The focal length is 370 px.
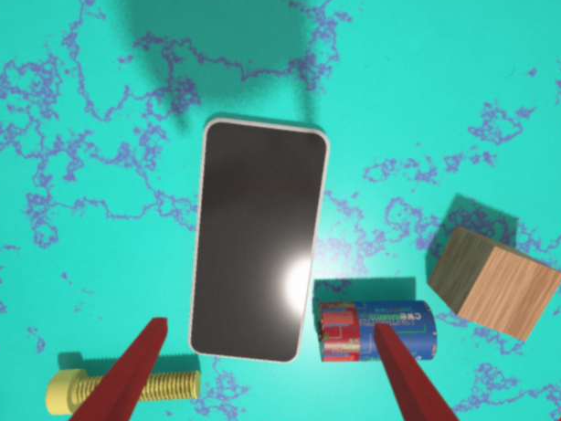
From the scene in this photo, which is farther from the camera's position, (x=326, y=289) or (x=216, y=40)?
(x=326, y=289)

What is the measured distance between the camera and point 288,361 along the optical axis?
0.230 meters

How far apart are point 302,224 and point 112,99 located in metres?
0.125

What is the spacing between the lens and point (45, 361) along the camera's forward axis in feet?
0.781

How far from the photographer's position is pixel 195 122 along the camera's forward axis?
0.677 feet

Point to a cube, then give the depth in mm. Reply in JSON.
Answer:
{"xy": [493, 283], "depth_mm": 186}

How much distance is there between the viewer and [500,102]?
206mm

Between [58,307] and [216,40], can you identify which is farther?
[58,307]

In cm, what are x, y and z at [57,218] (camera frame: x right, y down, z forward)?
(-13.0, 0.5, 21.7)

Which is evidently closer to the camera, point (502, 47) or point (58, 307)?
point (502, 47)

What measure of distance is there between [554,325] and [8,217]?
1.105 ft

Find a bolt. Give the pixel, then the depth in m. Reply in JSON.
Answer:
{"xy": [80, 384], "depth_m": 0.225}

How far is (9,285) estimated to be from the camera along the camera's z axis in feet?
0.743

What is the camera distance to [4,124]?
0.674ft

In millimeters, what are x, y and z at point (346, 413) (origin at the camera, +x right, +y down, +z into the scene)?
(44, 134, 249)

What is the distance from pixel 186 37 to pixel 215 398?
220 millimetres

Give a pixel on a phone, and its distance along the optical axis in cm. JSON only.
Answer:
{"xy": [255, 238], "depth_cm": 21.3}

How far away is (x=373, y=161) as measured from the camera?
21.2 cm

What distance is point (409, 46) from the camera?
199 millimetres

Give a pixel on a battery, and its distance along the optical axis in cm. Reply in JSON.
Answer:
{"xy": [356, 327], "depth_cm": 20.2}

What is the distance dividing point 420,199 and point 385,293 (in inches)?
2.40
